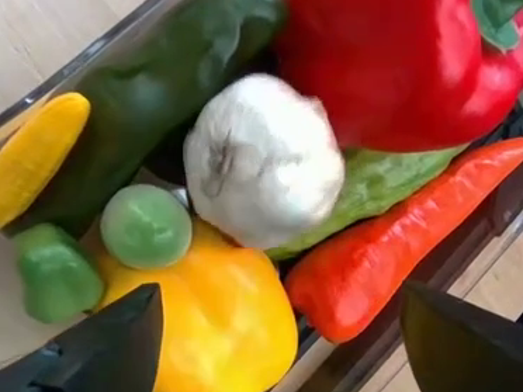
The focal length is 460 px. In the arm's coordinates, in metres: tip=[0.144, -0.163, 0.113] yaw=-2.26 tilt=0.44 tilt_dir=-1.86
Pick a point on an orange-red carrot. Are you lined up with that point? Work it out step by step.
Orange-red carrot: at (401, 245)
Going straight down, the gripper lands at: (195, 256)
Gap right in the image ≈ 0.093 m
Gap up in the image ≈ -0.004 m
Image right, in the arm's axes = (cos(yaw), sin(yaw)) = (cos(-2.26), sin(-2.26)) = (-0.636, -0.772)
Image up, in the arm's axes = (-sin(yaw), cos(yaw)) = (0.772, -0.636)
Move = gap right * image right + gap up * image up = 0.093 * (-0.636, -0.772) + (-0.004) * (0.772, -0.636) = (-0.062, -0.069) m
Goal = tip + move = (0.144, -0.163) + (-0.062, -0.069) = (0.082, -0.232) m
Length of the move = sqrt((-0.062)^2 + (-0.069)^2) = 0.093 m
Lined up (within 0.02 m)? 0.093 >= 0.02, so no
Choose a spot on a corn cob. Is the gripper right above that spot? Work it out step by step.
Corn cob: at (31, 160)
Going straight down, the gripper lands at: (195, 256)
Gap right in the image ≈ -0.051 m
Gap up in the image ≈ 0.034 m
Image right, in the arm's axes = (cos(yaw), sin(yaw)) = (cos(-2.26), sin(-2.26)) = (-0.636, -0.772)
Image up, in the arm's axes = (-sin(yaw), cos(yaw)) = (0.772, -0.636)
Move = gap right * image right + gap up * image up = -0.051 * (-0.636, -0.772) + 0.034 * (0.772, -0.636) = (0.059, 0.018) m
Goal = tip + move = (0.144, -0.163) + (0.059, 0.018) = (0.203, -0.145) m
Length of the move = sqrt(0.059^2 + 0.018^2) = 0.062 m
Lined up (within 0.02 m)? 0.062 >= 0.02, so no
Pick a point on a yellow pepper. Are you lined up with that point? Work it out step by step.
Yellow pepper: at (204, 328)
Going straight down, the gripper lands at: (195, 256)
Gap right in the image ≈ 0.001 m
Gap up in the image ≈ -0.025 m
Image right, in the arm's axes = (cos(yaw), sin(yaw)) = (cos(-2.26), sin(-2.26)) = (-0.636, -0.772)
Image up, in the arm's axes = (-sin(yaw), cos(yaw)) = (0.772, -0.636)
Move = gap right * image right + gap up * image up = 0.001 * (-0.636, -0.772) + (-0.025) * (0.772, -0.636) = (-0.020, 0.015) m
Goal = tip + move = (0.144, -0.163) + (-0.020, 0.015) = (0.124, -0.148) m
Length of the move = sqrt((-0.020)^2 + 0.015^2) = 0.025 m
Lined up (within 0.02 m)? 0.025 >= 0.02, so no
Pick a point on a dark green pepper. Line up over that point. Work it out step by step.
Dark green pepper: at (148, 92)
Going straight down, the gripper lands at: (195, 256)
Gap right in the image ≈ -0.020 m
Gap up in the image ≈ 0.052 m
Image right, in the arm's axes = (cos(yaw), sin(yaw)) = (cos(-2.26), sin(-2.26)) = (-0.636, -0.772)
Image up, in the arm's axes = (-sin(yaw), cos(yaw)) = (0.772, -0.636)
Move = gap right * image right + gap up * image up = -0.020 * (-0.636, -0.772) + 0.052 * (0.772, -0.636) = (0.053, -0.018) m
Goal = tip + move = (0.144, -0.163) + (0.053, -0.018) = (0.197, -0.181) m
Length of the move = sqrt(0.053^2 + (-0.018)^2) = 0.056 m
Lined up already (within 0.02 m)? 0.056 >= 0.02, so no
